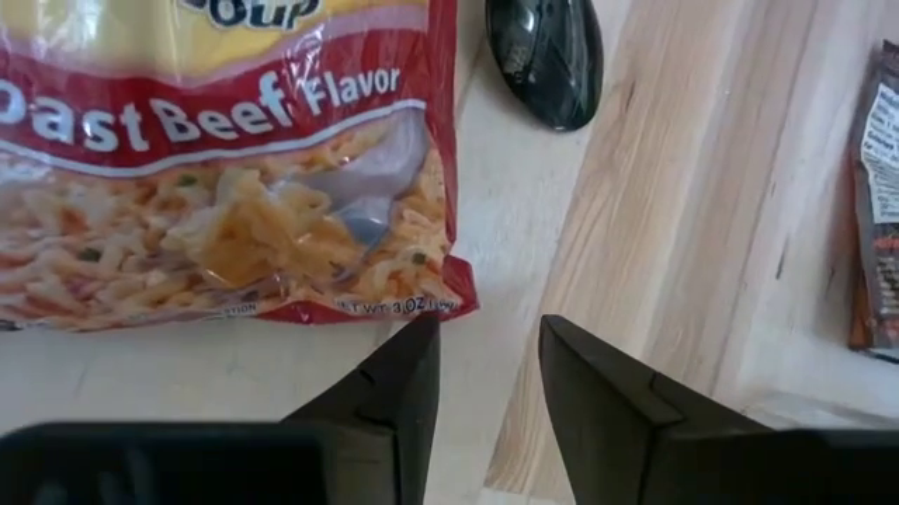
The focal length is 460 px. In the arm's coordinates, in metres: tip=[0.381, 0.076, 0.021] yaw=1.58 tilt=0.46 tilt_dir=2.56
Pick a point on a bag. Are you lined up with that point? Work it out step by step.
Bag: pixel (229, 133)
Spot straight below the gripper: (455, 316)
Error right in the image ≈ -0.057 m
Error up in the image ≈ 0.040 m
Image right, in the arm's axes = (cos(yaw), sin(yaw)) = (cos(1.58), sin(1.58)) = (-0.009, 1.000)
Image up, in the arm's axes = (-sin(yaw), cos(yaw)) = (-1.000, -0.009)
Move = error right · image right + error up · image up = -0.057 · (-0.009, 1.000) + 0.040 · (-1.000, -0.009) = (-0.039, -0.057) m
Goal = tip + move = (0.381, 0.076) + (-0.039, -0.057) = (0.342, 0.019) m
Length of the move = √((-0.039)² + (-0.057)²) = 0.069 m
Lined up (within 0.02 m)? 0.069 ≥ 0.02, so no
